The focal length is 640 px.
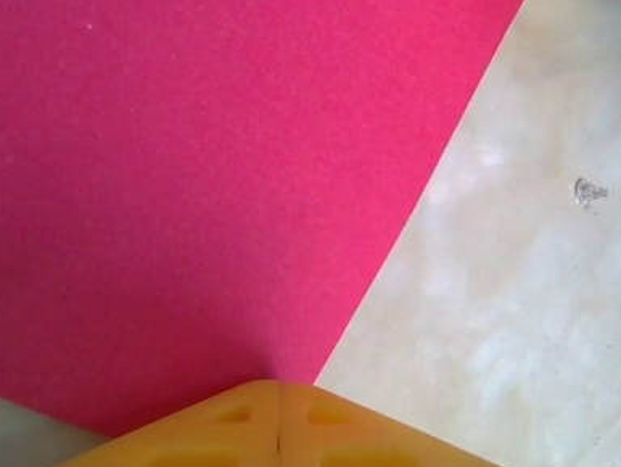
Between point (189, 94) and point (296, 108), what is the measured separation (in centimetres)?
1.7

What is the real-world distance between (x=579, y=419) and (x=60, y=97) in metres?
0.133

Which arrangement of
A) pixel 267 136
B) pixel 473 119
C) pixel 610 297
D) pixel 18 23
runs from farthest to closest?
pixel 610 297
pixel 473 119
pixel 267 136
pixel 18 23

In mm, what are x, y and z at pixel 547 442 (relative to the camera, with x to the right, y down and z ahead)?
(51, 45, 144)

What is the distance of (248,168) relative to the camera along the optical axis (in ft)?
0.285

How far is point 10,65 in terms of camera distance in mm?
67

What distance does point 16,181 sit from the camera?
0.228 feet

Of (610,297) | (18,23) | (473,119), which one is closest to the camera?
(18,23)

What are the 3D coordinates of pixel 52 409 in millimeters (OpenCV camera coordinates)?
(-32, 22, 78)

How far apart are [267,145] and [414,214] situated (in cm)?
3.1

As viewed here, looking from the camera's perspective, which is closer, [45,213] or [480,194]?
[45,213]

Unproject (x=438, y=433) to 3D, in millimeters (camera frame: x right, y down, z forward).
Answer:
(23, 37, 122)

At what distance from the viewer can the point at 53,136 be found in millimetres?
71

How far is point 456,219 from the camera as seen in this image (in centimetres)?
11.3

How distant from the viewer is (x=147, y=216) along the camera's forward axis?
0.080 meters

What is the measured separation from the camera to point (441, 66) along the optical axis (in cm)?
10.4

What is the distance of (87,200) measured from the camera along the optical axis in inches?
2.95

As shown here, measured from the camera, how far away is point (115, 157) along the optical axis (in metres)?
0.076

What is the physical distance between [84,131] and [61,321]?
23mm

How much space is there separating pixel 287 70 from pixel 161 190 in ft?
0.080

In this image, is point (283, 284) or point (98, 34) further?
point (283, 284)

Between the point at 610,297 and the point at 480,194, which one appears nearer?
the point at 480,194

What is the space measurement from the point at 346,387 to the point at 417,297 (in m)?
0.020
